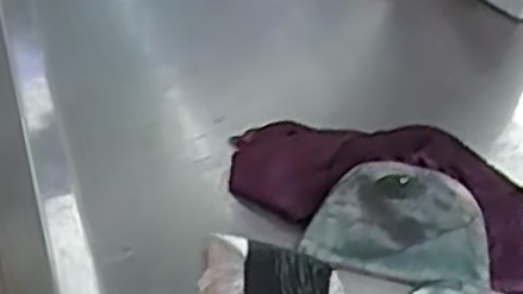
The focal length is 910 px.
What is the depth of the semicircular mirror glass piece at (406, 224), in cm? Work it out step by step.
Endpoints: (303, 234), (489, 278)
Real span: about 9.1 cm
Apparent span = sqrt((489 - 303)^2 + (278 - 234)^2) = 191 px
Distance from the camera = focal length * real span / apparent span = 910 * 9.1 / 191 = 43.4 cm
